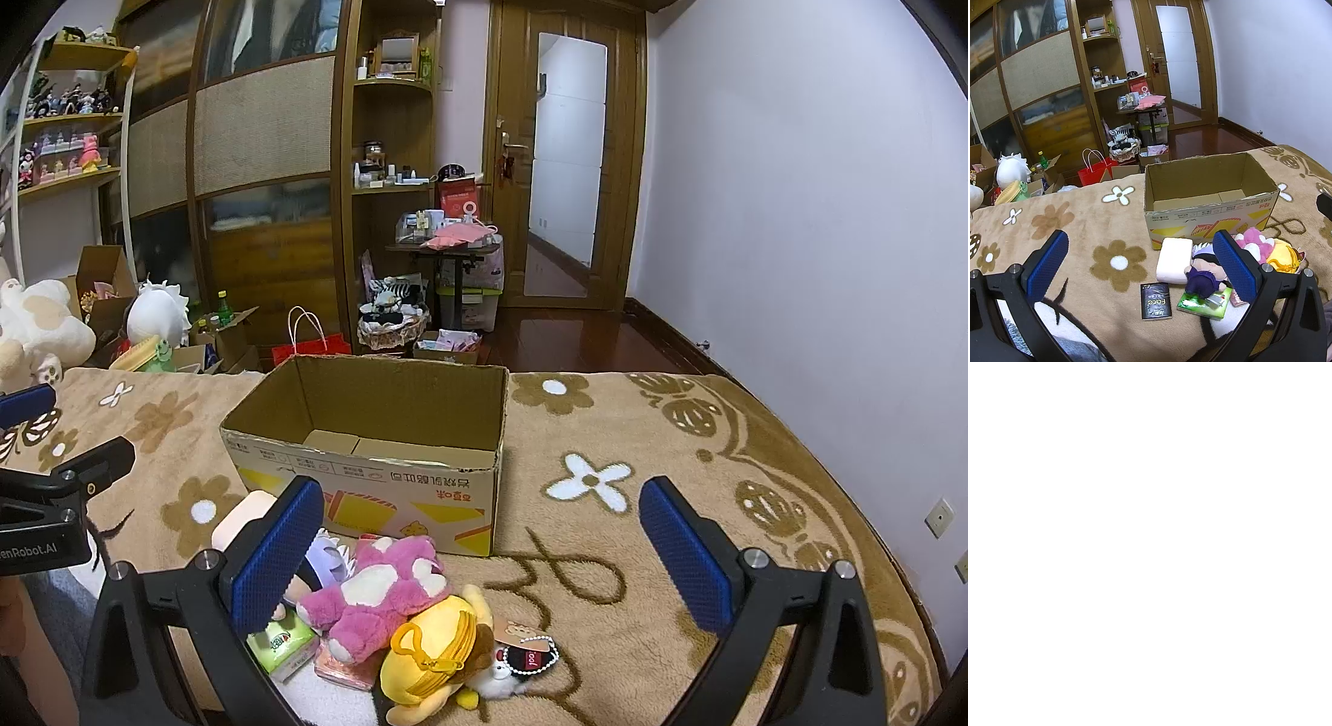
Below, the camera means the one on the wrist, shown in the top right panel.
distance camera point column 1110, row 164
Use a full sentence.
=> The camera is separated from point column 1110, row 164 by 0.961 metres.
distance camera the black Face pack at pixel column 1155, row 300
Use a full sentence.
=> The camera is separated from the black Face pack at pixel column 1155, row 300 by 0.216 metres.
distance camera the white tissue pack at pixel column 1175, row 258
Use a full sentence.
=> The camera is separated from the white tissue pack at pixel column 1175, row 258 by 0.242 metres.
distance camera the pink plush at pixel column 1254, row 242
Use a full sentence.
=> The camera is separated from the pink plush at pixel column 1254, row 242 by 0.234 metres.
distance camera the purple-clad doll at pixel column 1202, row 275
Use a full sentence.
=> The camera is separated from the purple-clad doll at pixel column 1202, row 275 by 0.204 metres.
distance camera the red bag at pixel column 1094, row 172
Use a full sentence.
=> The camera is separated from the red bag at pixel column 1094, row 172 by 0.905 metres.
